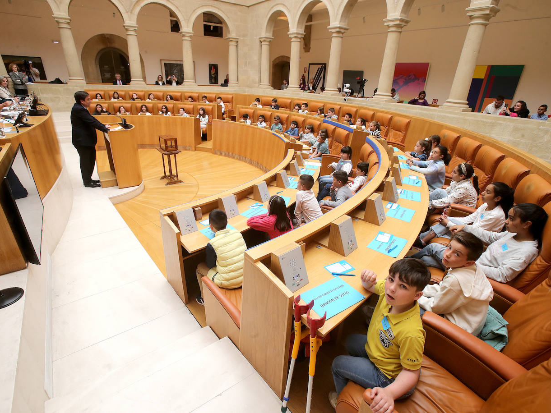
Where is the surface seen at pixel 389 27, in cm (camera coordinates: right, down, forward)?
(304, -474, 735)

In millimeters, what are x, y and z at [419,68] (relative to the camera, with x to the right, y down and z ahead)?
(5507, -5258, 10502)

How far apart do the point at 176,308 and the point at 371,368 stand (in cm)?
186

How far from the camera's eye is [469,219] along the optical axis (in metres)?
2.79

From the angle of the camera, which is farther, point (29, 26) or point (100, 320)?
point (29, 26)

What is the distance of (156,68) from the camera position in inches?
579

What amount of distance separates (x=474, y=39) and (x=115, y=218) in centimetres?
741

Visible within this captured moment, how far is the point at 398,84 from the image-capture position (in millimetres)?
11249

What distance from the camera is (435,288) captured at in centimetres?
174

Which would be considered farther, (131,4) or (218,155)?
(131,4)

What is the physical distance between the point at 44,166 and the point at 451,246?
4282 mm

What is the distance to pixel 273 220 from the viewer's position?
2493 millimetres

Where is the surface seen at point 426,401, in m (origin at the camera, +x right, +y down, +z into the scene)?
(0.71, 0.92, 1.30)

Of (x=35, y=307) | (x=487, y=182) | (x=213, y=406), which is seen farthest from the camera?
(x=487, y=182)

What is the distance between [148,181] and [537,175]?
6058 mm

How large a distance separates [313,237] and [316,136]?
4988mm

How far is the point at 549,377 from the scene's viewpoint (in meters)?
0.98

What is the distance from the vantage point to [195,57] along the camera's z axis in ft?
50.0

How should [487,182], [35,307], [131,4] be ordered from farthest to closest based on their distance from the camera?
[131,4]
[487,182]
[35,307]

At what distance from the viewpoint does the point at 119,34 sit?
13.6 metres

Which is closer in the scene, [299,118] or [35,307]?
[35,307]

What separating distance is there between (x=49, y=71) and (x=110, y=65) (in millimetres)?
2538

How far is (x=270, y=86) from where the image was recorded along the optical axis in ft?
40.1
